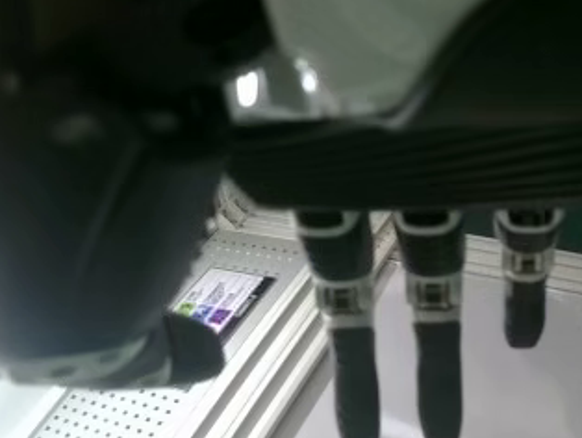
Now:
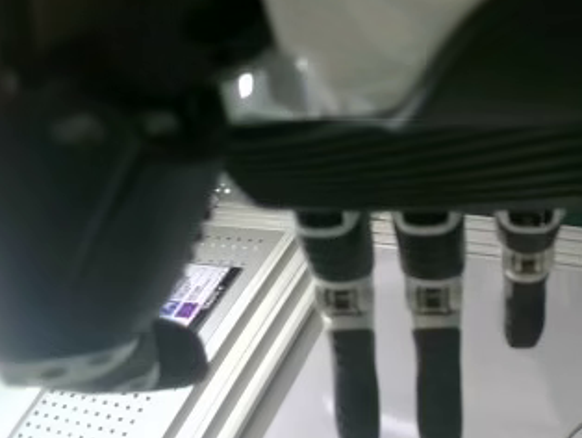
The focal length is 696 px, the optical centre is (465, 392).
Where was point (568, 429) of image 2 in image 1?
out of view
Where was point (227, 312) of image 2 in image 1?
[259, 320]
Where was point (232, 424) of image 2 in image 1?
[258, 432]
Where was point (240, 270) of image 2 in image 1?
[273, 279]
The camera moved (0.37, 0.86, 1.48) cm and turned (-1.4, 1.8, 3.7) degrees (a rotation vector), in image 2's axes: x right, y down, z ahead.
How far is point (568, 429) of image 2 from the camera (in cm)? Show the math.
In image 1: out of view, so can't triangulate
Estimated depth ≈ 87.7 cm
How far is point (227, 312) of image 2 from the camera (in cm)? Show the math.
In image 1: (259, 320)
Lens distortion: too large to triangulate
Estimated depth ≈ 103.0 cm
